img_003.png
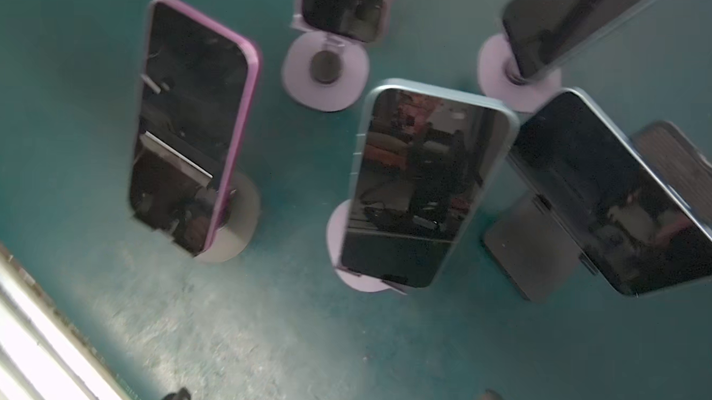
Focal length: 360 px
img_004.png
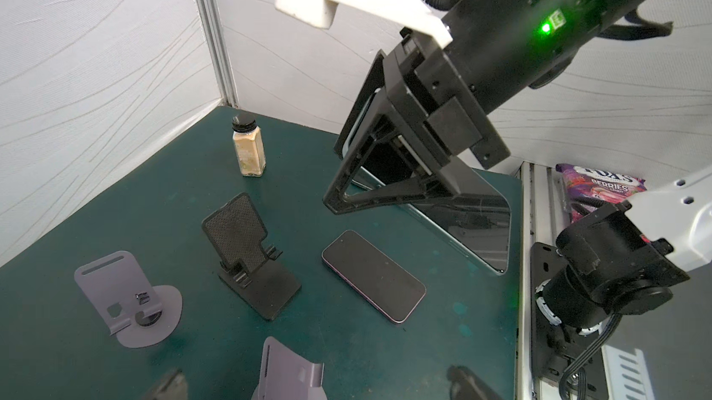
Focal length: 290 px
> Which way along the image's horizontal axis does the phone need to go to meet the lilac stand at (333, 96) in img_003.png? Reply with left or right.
right
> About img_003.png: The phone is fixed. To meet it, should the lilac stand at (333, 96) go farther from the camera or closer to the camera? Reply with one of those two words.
closer
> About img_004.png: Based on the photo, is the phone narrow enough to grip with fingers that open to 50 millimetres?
no
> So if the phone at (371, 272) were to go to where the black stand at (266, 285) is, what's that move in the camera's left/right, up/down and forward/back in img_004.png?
left 150 millimetres, down 15 millimetres, back 7 millimetres
